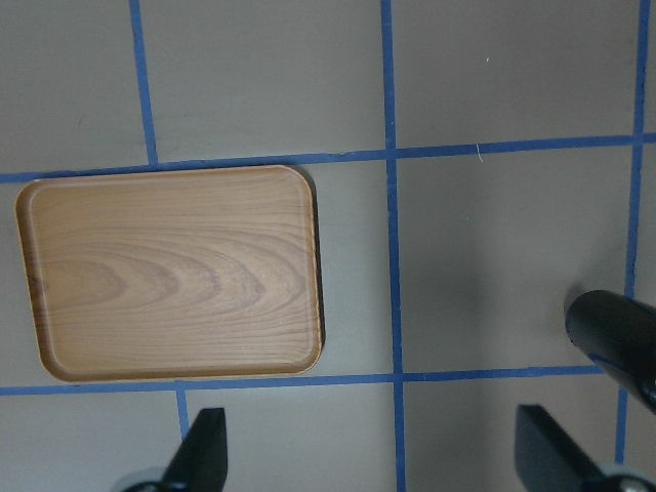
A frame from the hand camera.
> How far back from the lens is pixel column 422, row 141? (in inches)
The depth is 18.6 in.
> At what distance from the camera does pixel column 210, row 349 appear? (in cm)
51.7 cm.
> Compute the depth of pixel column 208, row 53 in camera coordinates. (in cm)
46.6 cm from the camera.
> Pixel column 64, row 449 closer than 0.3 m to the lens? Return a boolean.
False
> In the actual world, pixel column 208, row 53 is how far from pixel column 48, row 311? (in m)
Roughly 0.325 m in a straight line.
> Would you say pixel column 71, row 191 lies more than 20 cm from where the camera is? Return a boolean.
True
